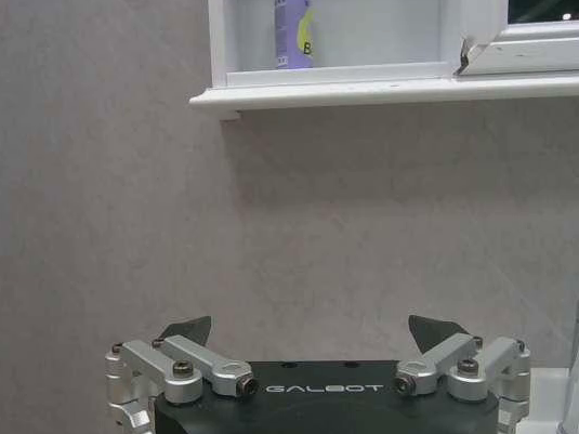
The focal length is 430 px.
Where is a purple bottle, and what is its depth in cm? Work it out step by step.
Position in the image: (292, 3)
Edges: (275, 18), (312, 18)
Span in the image = 312 − 275 = 37 px
True span ≈ 4.4 cm
Depth = focal length × true span ÷ span in the image = 430 × 4.4 ÷ 37 = 51.1 cm
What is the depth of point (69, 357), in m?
0.651
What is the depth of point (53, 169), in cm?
60.1
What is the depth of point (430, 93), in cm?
45.4
